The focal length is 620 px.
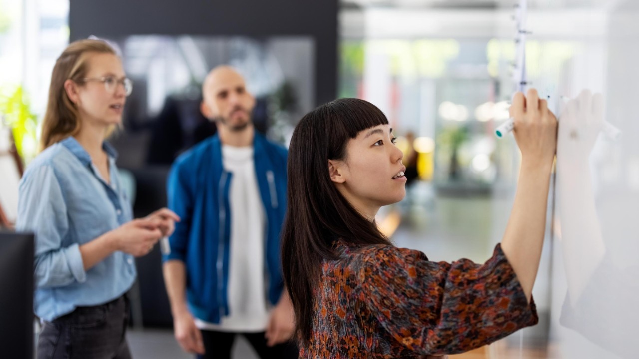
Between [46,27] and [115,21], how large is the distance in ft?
5.50

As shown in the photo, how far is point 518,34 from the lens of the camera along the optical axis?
1575 millimetres

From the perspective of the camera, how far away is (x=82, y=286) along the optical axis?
6.22 ft

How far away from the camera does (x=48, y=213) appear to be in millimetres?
1802

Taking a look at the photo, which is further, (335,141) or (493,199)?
(493,199)

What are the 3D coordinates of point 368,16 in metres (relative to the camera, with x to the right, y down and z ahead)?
(1.02, -3.44, 13.00)

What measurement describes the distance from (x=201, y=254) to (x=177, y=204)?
24cm

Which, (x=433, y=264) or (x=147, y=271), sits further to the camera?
(x=147, y=271)

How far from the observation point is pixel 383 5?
12.6 m

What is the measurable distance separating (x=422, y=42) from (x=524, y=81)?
1286cm

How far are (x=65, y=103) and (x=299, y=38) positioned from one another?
3.00 m

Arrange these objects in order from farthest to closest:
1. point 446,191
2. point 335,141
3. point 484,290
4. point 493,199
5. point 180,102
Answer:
point 446,191
point 493,199
point 180,102
point 335,141
point 484,290

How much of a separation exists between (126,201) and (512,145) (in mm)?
1975

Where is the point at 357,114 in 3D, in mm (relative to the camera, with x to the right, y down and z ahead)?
(79, -133, 1274)

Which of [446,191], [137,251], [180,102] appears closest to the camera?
[137,251]

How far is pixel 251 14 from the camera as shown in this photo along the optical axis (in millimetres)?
4852

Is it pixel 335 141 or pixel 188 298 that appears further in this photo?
pixel 188 298

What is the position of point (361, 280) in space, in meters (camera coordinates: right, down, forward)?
(0.07, 0.18, 1.10)

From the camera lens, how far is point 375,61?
47.4 ft

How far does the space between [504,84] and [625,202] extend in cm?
286

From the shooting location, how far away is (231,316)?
104 inches

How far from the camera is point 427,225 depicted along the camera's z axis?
11.0 meters

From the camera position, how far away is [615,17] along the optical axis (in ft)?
3.43
